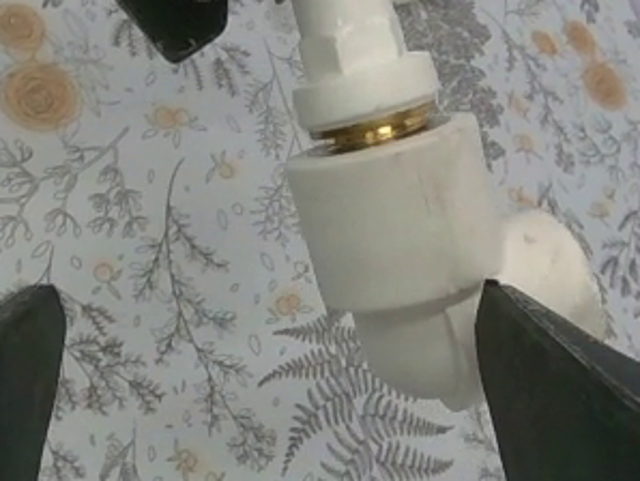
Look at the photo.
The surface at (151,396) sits 38.5 cm from the camera.
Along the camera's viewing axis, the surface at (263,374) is 41.5 cm out.
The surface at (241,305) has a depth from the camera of 42.2 cm.
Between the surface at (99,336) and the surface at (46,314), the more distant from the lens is the surface at (99,336).
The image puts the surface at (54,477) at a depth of 35.4 cm.
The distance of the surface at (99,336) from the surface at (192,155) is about 11.0 cm.
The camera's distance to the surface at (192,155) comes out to 43.9 cm.
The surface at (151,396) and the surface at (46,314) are 25.4 cm apart.
